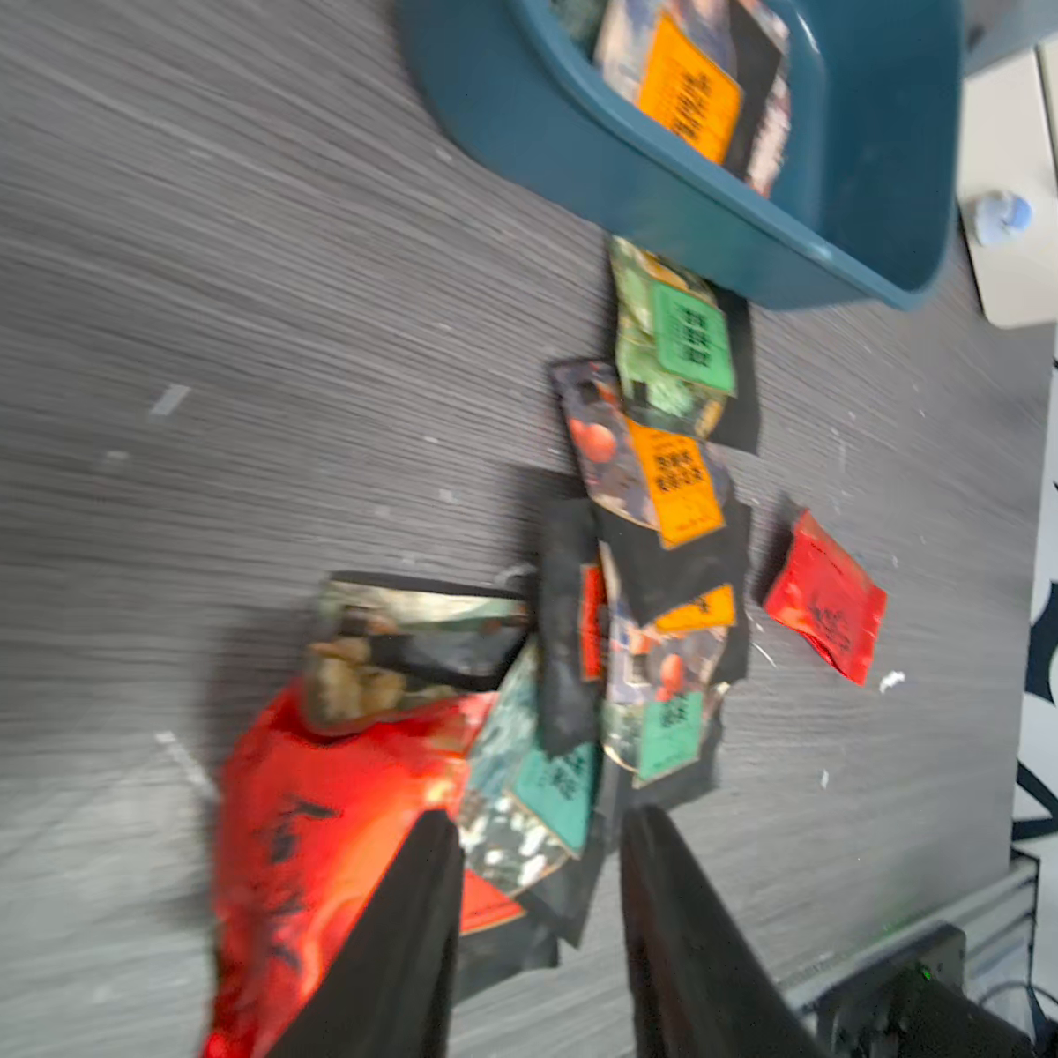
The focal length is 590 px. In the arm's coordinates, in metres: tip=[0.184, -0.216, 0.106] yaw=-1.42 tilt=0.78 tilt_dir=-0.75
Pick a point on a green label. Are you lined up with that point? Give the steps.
Green label: pixel (671, 736)
Going straight down, the gripper lands at: (380, 741)
Offset right in the picture ≈ 0.118 m
Offset up in the picture ≈ -0.029 m
Picture right, in the arm's axes = (cos(yaw), sin(yaw)) = (cos(-1.42), sin(-1.42)) = (0.150, -0.989)
Picture up, in the arm's axes = (-sin(yaw), cos(yaw)) = (0.989, 0.150)
Move = offset right × picture right + offset up × picture up = 0.118 × (0.150, -0.989) + (-0.029) × (0.989, 0.150) = (-0.011, -0.121) m
Target = tip + move = (0.184, -0.216) + (-0.011, -0.121) = (0.173, -0.337) m
Distance to move = √((-0.011)² + (-0.121)²) = 0.121 m
Lined up (within 0.02 m)? 0.121 ≥ 0.02, so no
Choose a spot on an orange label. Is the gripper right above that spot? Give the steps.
Orange label: pixel (677, 475)
Going straight down, the gripper lands at: (380, 741)
Offset right in the picture ≈ 0.125 m
Offset up in the picture ≈ 0.062 m
Picture right, in the arm's axes = (cos(yaw), sin(yaw)) = (cos(-1.42), sin(-1.42)) = (0.150, -0.989)
Picture up, in the arm's axes = (-sin(yaw), cos(yaw)) = (0.989, 0.150)
Move = offset right × picture right + offset up × picture up = 0.125 × (0.150, -0.989) + 0.062 × (0.989, 0.150) = (0.080, -0.114) m
Target = tip + move = (0.184, -0.216) + (0.080, -0.114) = (0.264, -0.330) m
Distance to move = √(0.080² + (-0.114)²) = 0.139 m
Lined up (within 0.02 m)? 0.139 ≥ 0.02, so no
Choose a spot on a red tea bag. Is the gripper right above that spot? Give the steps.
Red tea bag: pixel (824, 600)
Going straight down, the gripper lands at: (380, 741)
Offset right in the picture ≈ 0.251 m
Offset up in the picture ≈ 0.004 m
Picture right, in the arm's axes = (cos(yaw), sin(yaw)) = (cos(-1.42), sin(-1.42)) = (0.150, -0.989)
Picture up, in the arm's axes = (-sin(yaw), cos(yaw)) = (0.989, 0.150)
Move = offset right × picture right + offset up × picture up = 0.251 × (0.150, -0.989) + 0.004 × (0.989, 0.150) = (0.042, -0.248) m
Target = tip + move = (0.184, -0.216) + (0.042, -0.248) = (0.226, -0.464) m
Distance to move = √(0.042² + (-0.248)²) = 0.252 m
Lined up (within 0.02 m)? 0.252 ≥ 0.02, so no
